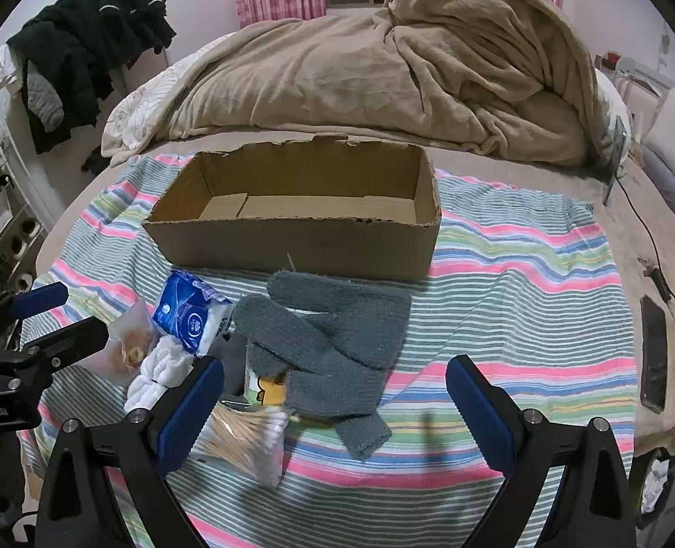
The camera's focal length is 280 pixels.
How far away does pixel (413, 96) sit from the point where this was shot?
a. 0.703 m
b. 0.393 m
b
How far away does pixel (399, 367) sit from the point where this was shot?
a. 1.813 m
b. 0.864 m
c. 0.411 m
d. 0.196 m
d
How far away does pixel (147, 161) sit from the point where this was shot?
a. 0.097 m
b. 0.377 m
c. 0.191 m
b
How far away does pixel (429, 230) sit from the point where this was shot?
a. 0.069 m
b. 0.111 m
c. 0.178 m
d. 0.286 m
c
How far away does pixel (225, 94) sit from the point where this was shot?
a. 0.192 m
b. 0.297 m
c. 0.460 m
c
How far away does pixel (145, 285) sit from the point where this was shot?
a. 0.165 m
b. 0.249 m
b
